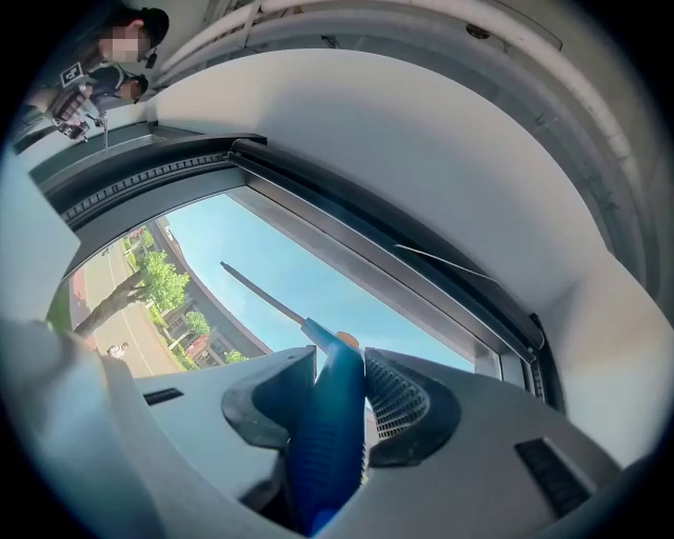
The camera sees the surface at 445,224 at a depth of 23.5 centimeters.
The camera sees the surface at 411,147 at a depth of 20.1 centimeters.
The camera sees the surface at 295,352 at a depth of 9.0 centimeters.
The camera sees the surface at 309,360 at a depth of 9.0 centimeters.
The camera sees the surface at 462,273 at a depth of 17.5 centimeters.
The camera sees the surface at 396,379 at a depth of 6.9 centimeters.
